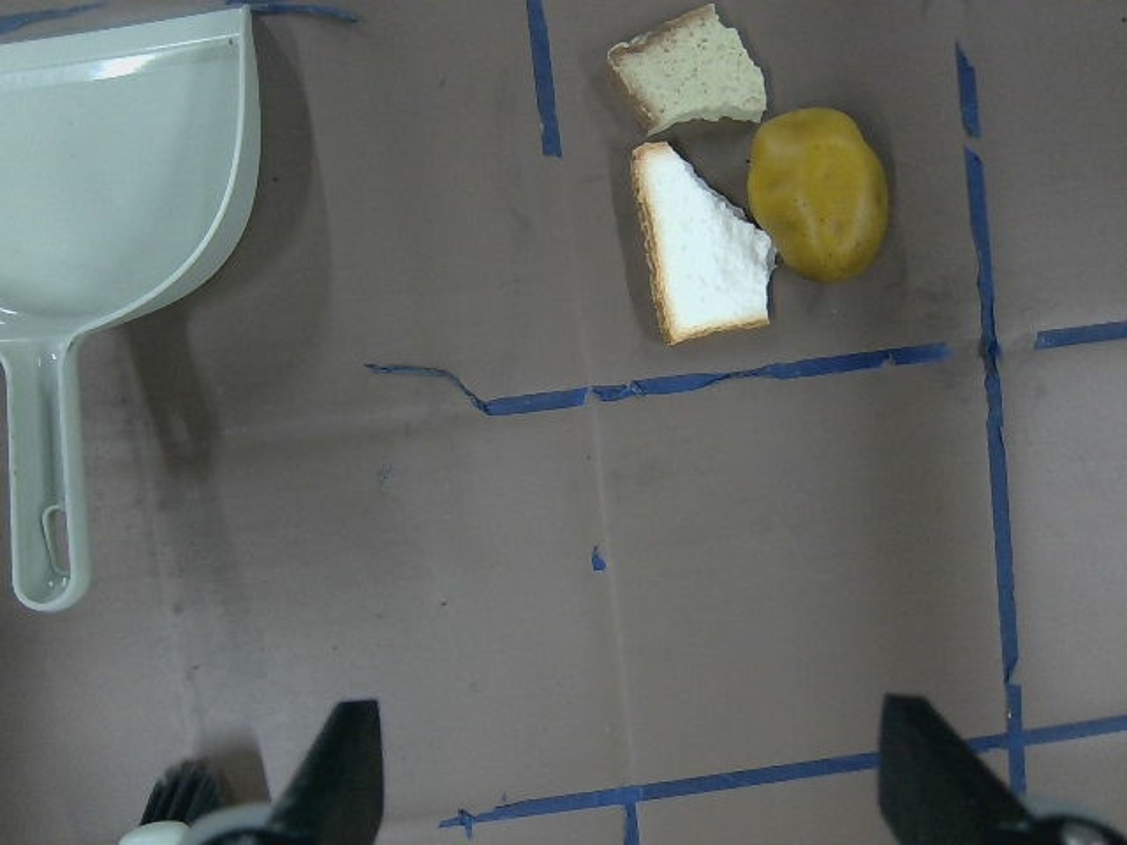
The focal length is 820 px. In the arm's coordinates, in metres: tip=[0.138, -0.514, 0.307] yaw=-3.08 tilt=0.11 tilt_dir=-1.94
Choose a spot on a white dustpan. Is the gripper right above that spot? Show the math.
White dustpan: at (131, 122)
Going straight down, the gripper lands at: (566, 514)
Error right in the picture: about -0.231 m
Error up in the picture: about 0.223 m
Picture right, in the arm's axes = (cos(yaw), sin(yaw)) = (cos(-3.08), sin(-3.08)) = (-0.998, -0.062)
Picture up, in the arm's axes = (-sin(yaw), cos(yaw)) = (0.062, -0.998)
Move = error right * picture right + error up * picture up = -0.231 * (-0.998, -0.062) + 0.223 * (0.062, -0.998) = (0.244, -0.208) m
New position = tip + move = (0.138, -0.514) + (0.244, -0.208) = (0.382, -0.722) m
Distance to move = sqrt(0.244^2 + (-0.208)^2) = 0.321 m
Lined up (within 0.02 m)? 0.321 >= 0.02, so no
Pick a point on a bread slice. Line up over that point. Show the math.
Bread slice: at (710, 259)
Going straight down, the gripper lands at: (566, 514)
Error right in the picture: about 0.081 m
Error up in the picture: about 0.140 m
Picture right, in the arm's axes = (cos(yaw), sin(yaw)) = (cos(-3.08), sin(-3.08)) = (-0.998, -0.062)
Picture up, in the arm's axes = (-sin(yaw), cos(yaw)) = (0.062, -0.998)
Move = error right * picture right + error up * picture up = 0.081 * (-0.998, -0.062) + 0.140 * (0.062, -0.998) = (-0.072, -0.145) m
New position = tip + move = (0.138, -0.514) + (-0.072, -0.145) = (0.066, -0.659) m
Distance to move = sqrt((-0.072)^2 + (-0.145)^2) = 0.162 m
Lined up to begin with (within 0.02 m)? 0.162 >= 0.02, so no
